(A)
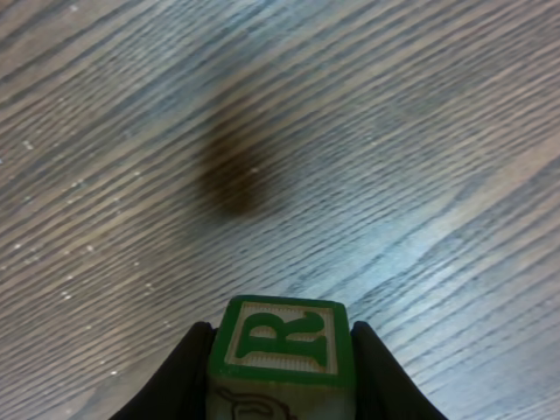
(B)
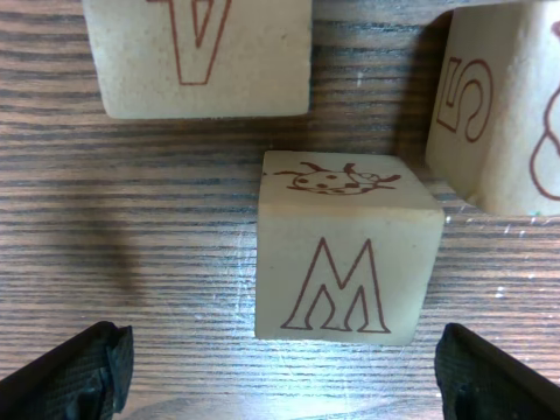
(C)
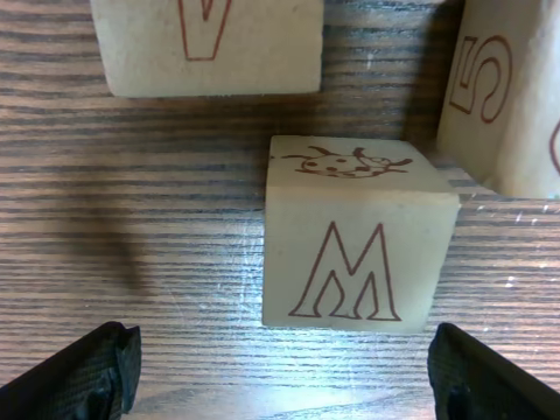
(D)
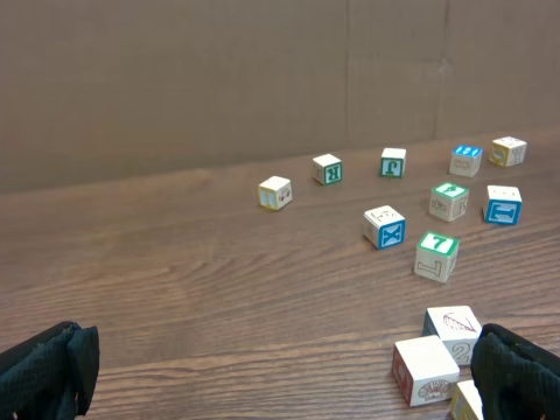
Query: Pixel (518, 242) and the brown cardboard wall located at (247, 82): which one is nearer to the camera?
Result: pixel (518, 242)
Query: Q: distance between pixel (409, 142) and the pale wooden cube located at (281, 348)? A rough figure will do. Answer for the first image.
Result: approx. 0.09 metres
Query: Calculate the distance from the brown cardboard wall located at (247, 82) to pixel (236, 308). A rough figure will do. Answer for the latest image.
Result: approx. 0.36 metres
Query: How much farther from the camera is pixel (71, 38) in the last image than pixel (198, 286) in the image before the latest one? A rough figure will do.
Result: 0.42 metres
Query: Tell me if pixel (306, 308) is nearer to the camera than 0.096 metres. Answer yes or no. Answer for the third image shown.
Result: yes
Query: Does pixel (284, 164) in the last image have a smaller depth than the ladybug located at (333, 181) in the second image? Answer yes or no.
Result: no
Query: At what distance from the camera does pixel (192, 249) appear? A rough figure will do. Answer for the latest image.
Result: approx. 0.42 metres
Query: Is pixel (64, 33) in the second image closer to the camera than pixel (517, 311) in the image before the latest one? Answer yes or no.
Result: yes
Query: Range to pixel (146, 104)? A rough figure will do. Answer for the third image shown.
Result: approx. 0.08 metres
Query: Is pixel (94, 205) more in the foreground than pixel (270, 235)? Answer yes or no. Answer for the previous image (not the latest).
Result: no
